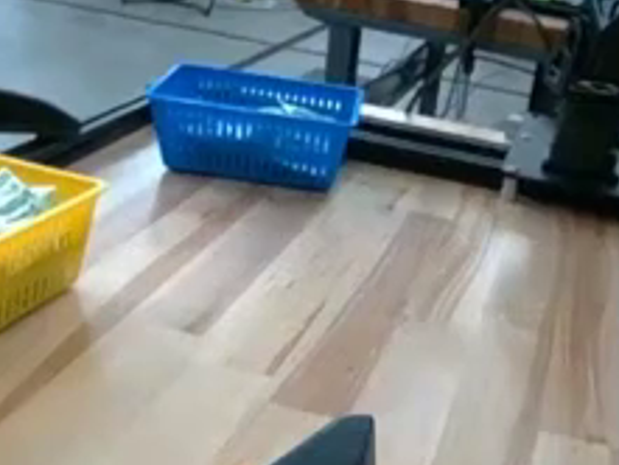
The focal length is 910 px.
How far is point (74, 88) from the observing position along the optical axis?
3.68m

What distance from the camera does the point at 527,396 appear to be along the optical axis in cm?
45.1

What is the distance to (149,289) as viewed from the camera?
1.725ft

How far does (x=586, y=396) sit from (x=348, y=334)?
0.13 meters

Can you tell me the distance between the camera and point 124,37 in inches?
172.51

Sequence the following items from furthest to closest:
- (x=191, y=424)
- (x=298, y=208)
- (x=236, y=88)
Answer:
(x=236, y=88), (x=298, y=208), (x=191, y=424)

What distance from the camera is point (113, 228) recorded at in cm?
60.0

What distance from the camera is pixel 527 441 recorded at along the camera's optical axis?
412 millimetres

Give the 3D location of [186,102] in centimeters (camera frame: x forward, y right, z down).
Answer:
(67.1, -8.3, -9.0)

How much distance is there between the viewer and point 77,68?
3.93 meters

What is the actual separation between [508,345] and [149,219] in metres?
0.25

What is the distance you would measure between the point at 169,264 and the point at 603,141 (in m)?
0.36

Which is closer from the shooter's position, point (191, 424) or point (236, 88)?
point (191, 424)

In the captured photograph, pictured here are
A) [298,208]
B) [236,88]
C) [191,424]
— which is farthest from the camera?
[236,88]

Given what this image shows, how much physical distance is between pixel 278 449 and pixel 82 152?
378 millimetres

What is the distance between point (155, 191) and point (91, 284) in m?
0.15

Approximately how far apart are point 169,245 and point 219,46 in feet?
11.23

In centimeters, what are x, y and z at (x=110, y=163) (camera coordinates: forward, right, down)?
(70.3, -14.2, -4.8)

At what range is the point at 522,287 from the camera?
57.2 centimetres

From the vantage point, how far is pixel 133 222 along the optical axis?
60.8 centimetres

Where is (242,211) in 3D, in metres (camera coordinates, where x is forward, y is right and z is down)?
(0.647, -0.044, -0.013)
